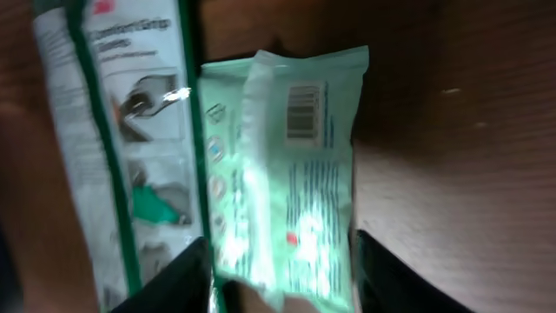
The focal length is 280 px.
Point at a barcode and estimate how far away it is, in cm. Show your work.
Location: (304, 96)
Edges: (302, 142), (304, 84)
Apparent size = sqrt((304 - 302)^2 + (142 - 84)^2) = 58 px
Real size ≈ 2.4 cm
Distance = focal length * real size / apparent size = 280 * 2.4 / 58 = 11.6 cm
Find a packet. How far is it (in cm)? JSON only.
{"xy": [279, 121], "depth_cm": 12.2}
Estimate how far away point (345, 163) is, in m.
0.118
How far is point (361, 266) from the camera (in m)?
0.080
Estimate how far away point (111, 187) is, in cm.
17.9
